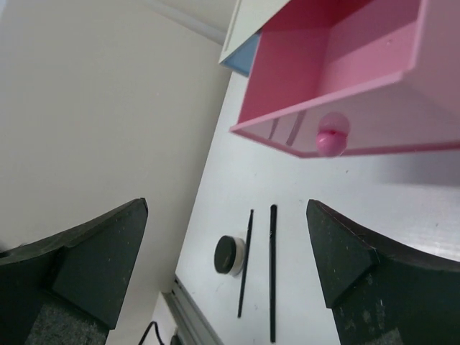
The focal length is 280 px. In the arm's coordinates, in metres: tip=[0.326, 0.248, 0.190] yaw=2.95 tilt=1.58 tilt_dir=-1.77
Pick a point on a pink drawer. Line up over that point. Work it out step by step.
Pink drawer: at (353, 77)
Going straight down, the gripper lands at: (428, 268)
Offset right in the picture ≈ 0.053 m, after correcting for the viewing angle (in raw pixels, the point is left of the landing spot)
Offset up in the picture ≈ 0.115 m
Picture right, in the arm's axes = (cos(yaw), sin(yaw)) = (cos(2.95), sin(2.95)) = (-0.982, 0.190)
Picture up, in the arm's axes = (-sin(yaw), cos(yaw)) = (-0.190, -0.982)
Move = offset right · picture right + offset up · picture up = 0.053 · (-0.982, 0.190) + 0.115 · (-0.190, -0.982) = (-0.074, -0.103) m
Goal = tip + move = (0.326, 0.248) + (-0.074, -0.103) = (0.252, 0.145) m
Length of the move = √((-0.074)² + (-0.103)²) = 0.127 m
Already lined up (within 0.02 m)? 0.127 ≥ 0.02, so no
